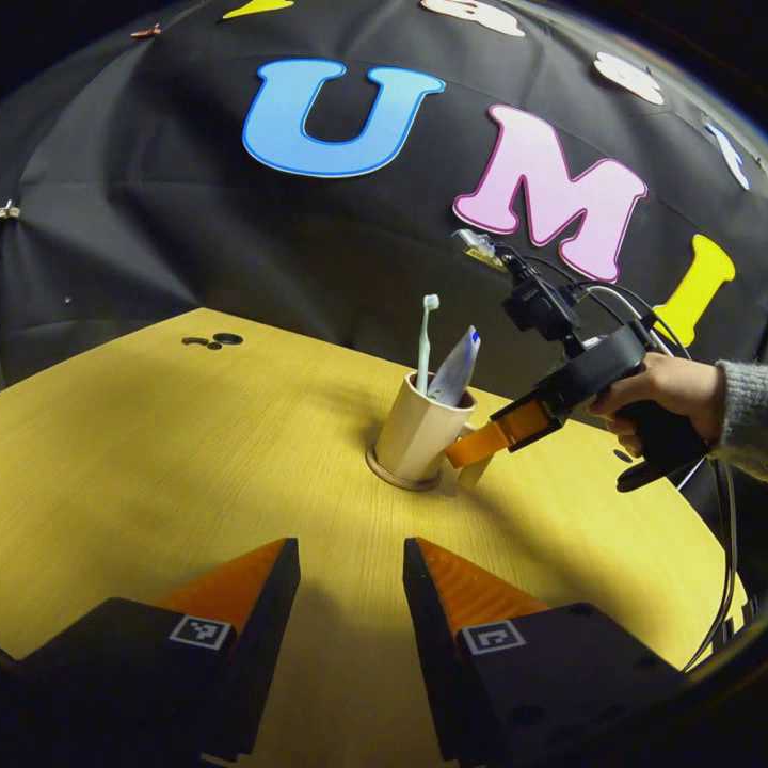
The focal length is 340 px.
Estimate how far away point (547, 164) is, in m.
0.40
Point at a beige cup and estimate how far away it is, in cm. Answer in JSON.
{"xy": [424, 425], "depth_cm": 32.3}
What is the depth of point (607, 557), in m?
0.29
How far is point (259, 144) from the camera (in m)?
0.42
